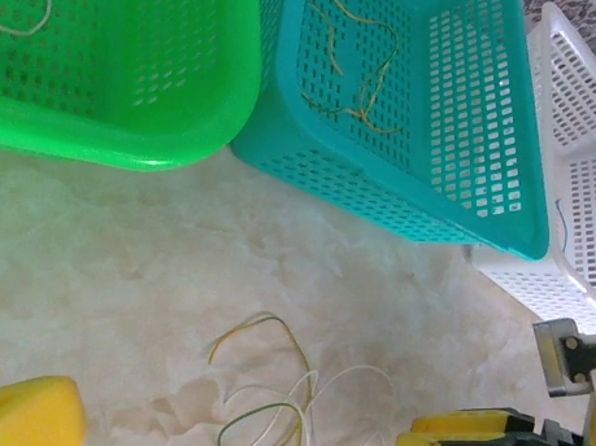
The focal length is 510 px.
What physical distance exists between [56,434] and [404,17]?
1.744 feet

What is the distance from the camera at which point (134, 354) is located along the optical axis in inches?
10.69

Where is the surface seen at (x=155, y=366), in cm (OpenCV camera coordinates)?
(-7.5, 7.6, 27.6)

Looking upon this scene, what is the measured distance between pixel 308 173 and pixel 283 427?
0.16 meters

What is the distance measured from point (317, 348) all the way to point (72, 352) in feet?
0.51

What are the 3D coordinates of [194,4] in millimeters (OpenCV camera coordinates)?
(-54, -115, 271)

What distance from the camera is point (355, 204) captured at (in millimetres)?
370

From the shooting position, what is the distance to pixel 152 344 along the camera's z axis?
0.915 ft

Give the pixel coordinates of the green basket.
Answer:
[121,131]

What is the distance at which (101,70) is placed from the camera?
297mm

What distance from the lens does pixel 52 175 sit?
0.888 feet

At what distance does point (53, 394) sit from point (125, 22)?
0.27m

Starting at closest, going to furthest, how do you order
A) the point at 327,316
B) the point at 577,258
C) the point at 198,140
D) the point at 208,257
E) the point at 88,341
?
1. the point at 198,140
2. the point at 88,341
3. the point at 208,257
4. the point at 327,316
5. the point at 577,258

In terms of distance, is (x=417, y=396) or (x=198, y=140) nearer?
(x=198, y=140)

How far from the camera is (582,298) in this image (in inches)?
17.33

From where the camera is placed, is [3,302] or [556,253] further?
[556,253]

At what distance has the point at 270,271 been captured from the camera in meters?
0.34

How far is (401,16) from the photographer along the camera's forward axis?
0.53 metres
